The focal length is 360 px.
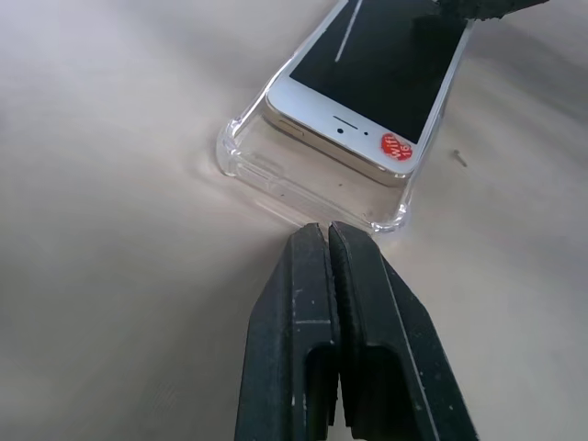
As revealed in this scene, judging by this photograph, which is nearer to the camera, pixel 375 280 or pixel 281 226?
pixel 375 280

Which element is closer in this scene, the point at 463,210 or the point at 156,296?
the point at 156,296

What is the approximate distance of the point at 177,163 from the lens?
4.17 inches

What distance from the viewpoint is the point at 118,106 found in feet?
0.354

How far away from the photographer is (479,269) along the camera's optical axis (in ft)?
0.369

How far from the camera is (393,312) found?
0.203ft

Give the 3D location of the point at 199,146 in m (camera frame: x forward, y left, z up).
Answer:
(0.109, 0.028, 0.023)

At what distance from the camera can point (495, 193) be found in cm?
13.0

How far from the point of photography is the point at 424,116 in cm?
12.4

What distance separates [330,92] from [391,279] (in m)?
0.075

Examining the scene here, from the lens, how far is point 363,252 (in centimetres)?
7.4

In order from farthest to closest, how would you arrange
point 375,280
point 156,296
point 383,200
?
point 383,200
point 156,296
point 375,280

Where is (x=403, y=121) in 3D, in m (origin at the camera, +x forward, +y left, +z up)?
(0.121, -0.037, 0.034)

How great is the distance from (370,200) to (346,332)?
6.2 centimetres

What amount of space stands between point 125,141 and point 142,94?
18 mm

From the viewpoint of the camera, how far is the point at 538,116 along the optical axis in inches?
6.14

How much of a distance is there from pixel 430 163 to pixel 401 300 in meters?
0.078

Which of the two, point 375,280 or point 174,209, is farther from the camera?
point 174,209

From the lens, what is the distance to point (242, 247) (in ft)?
0.325

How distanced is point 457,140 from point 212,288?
0.105 meters

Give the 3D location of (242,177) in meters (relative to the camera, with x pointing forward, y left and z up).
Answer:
(0.107, 0.015, 0.013)

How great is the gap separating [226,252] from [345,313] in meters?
0.045

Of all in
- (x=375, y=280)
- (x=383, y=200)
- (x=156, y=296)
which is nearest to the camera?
(x=375, y=280)
